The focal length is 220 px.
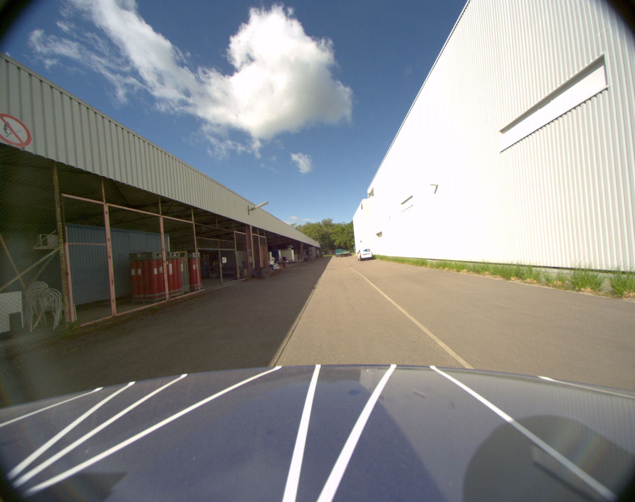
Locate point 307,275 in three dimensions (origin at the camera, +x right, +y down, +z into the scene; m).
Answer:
(-0.84, 1.67, 16.59)

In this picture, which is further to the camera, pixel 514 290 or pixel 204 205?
pixel 204 205

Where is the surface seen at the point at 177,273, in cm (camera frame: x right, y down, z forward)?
(-578, 81, 917)

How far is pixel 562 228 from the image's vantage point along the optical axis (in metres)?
8.15

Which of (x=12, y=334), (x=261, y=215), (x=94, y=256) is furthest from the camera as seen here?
(x=261, y=215)

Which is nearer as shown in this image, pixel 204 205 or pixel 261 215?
pixel 204 205

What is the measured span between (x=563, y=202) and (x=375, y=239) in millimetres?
37114

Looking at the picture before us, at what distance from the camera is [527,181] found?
943 centimetres

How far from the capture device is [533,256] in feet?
31.0

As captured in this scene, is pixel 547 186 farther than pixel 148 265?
Yes

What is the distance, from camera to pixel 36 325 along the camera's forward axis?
5.38m

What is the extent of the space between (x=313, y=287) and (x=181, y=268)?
588 centimetres

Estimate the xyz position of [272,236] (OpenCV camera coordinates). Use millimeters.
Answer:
(-8504, -3049, 40503)

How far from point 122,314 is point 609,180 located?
618 inches

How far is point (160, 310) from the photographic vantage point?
7.50 meters

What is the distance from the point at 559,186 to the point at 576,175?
58cm

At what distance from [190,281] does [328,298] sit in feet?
21.8

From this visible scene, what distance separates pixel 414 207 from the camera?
891 inches

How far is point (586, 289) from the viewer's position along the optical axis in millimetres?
5325

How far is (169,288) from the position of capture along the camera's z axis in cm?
869

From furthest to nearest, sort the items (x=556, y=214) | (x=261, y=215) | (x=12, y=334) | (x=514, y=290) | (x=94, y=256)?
(x=261, y=215) → (x=556, y=214) → (x=94, y=256) → (x=514, y=290) → (x=12, y=334)

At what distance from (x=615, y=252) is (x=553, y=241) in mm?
1939

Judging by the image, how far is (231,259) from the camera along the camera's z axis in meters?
17.6
